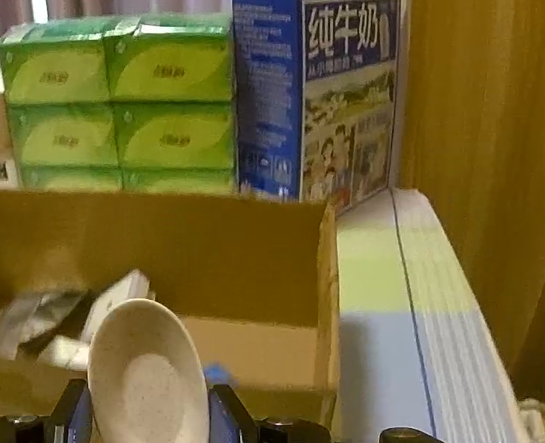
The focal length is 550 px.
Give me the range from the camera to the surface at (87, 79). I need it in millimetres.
559 mm
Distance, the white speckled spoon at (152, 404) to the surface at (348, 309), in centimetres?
41.4 cm
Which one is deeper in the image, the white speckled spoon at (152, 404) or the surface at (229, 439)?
The white speckled spoon at (152, 404)
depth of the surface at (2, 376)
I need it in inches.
10.9 in
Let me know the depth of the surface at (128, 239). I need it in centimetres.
47.0 cm
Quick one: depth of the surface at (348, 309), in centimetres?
53.3 cm
